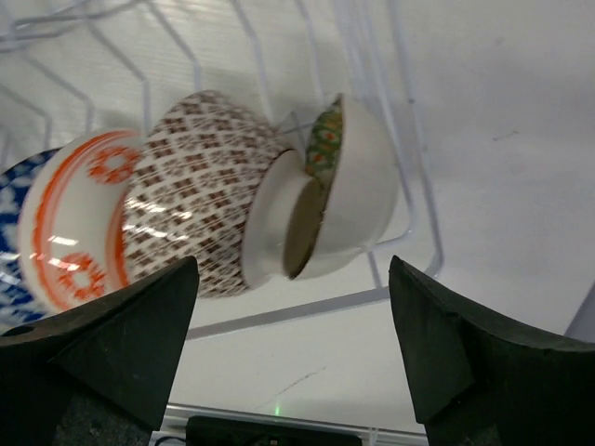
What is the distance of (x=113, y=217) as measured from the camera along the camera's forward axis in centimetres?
16.5

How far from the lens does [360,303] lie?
32.8cm

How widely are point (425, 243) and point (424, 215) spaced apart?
0.087 ft

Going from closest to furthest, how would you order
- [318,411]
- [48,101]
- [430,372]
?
[430,372] < [48,101] < [318,411]

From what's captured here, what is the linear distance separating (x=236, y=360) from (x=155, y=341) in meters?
0.279

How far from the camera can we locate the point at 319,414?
40.0 centimetres

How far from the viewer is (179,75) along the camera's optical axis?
24.9 cm

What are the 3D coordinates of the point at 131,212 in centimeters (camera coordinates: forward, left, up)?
(14.8, 7.1, 0.4)

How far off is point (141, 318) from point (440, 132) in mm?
230

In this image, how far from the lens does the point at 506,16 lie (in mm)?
225

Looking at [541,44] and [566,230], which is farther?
[566,230]

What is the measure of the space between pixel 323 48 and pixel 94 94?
164 mm

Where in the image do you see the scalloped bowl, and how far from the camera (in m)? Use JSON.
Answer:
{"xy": [349, 190], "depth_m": 0.150}

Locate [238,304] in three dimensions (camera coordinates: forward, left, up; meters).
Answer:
(0.335, 0.061, -0.076)

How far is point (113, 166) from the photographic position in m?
0.172

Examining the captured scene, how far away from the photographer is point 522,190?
27.5 centimetres

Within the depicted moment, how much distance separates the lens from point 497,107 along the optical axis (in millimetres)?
249
